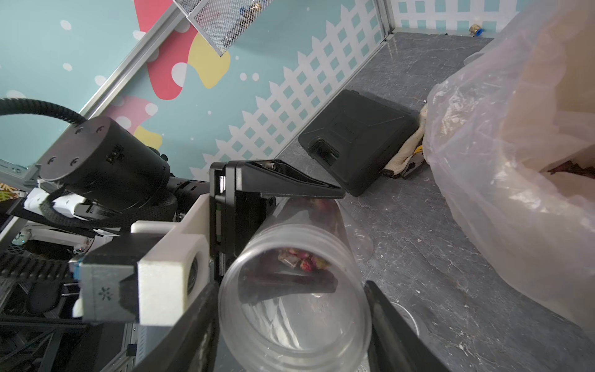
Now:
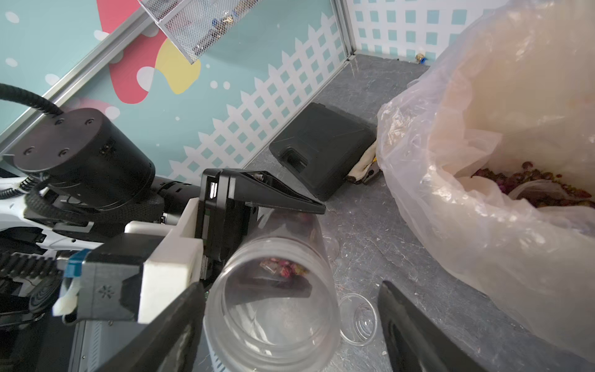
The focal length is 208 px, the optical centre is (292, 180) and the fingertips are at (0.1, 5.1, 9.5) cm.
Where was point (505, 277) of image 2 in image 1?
out of view
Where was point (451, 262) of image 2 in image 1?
[527, 283]
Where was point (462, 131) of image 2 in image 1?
[552, 114]
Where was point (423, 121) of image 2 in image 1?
[494, 103]
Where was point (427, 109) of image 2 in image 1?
[500, 87]
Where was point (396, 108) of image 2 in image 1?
[454, 88]
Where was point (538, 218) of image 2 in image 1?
out of view
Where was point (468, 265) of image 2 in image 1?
[560, 291]
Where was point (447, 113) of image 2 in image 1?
[531, 90]
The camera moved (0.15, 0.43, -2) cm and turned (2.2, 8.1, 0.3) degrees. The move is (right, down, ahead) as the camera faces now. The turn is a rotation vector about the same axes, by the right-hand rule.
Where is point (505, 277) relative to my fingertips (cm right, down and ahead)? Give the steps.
Match in image 1: out of view, so can't triangulate
Depth by eye ≈ 13.7 cm
Right of the camera ≈ 14.0 cm
Down from the camera ≈ 6.0 cm
Offset = (right, down, depth) − fingertips = (14.0, 6.0, 13.7) − (0.1, 5.1, 9.5) = (13.9, 0.9, 4.2) cm
If I closed now, would that point be between the fingertips? no
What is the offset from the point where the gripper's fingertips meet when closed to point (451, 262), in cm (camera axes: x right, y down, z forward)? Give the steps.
Match in image 1: (527, 283)
Lens distortion: small
Corrected for the turn = (527, 283) rotated by (-2.2, -8.1, -0.3) degrees = (473, 278)
Disparity in x = 473 − 451 = 22 px
Pixels from centre = 473 − 292 = 181 px
Depth = (focal length × move right − pixels from centre × move ahead) ÷ disparity = (208 × 0.15 − 181 × (-2)) ÷ 22 = (31.2 − (-362)) ÷ 22 = 393.2 ÷ 22 = 17.9 cm
Right of the camera ≈ 13.6 cm
Down from the camera ≈ 6.6 cm
Offset = (right, down, depth) − fingertips = (13.6, 6.6, 17.9) − (0.1, 5.1, 9.5) = (13.5, 1.5, 8.4) cm
If I closed now, would that point be between the fingertips? no
